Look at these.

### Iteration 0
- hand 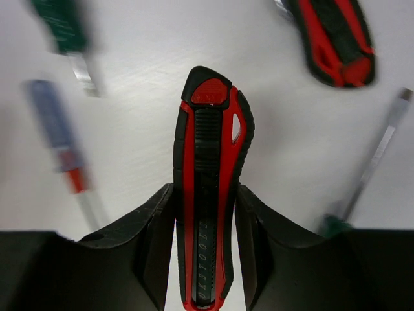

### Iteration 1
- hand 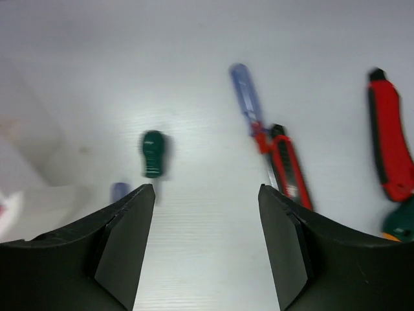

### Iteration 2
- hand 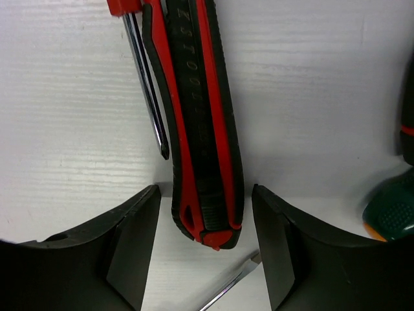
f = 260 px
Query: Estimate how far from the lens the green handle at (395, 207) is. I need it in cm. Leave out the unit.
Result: 13.0
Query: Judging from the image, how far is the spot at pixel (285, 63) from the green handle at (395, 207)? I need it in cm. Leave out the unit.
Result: 9.3
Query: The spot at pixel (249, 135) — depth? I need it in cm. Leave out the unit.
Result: 13.6
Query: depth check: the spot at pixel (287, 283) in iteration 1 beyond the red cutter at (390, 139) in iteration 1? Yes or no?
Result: no
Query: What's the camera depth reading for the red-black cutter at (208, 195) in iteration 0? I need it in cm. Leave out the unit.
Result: 11.8
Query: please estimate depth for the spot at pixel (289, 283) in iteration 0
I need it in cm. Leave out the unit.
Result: 2.9
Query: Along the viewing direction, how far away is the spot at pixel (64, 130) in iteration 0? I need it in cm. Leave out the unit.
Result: 22.2
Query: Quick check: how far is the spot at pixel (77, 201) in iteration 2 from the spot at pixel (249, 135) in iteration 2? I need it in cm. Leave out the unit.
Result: 11.0
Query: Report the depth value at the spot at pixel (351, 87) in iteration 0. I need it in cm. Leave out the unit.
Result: 17.2
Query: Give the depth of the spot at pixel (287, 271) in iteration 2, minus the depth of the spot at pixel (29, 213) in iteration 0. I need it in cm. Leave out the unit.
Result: -17.7
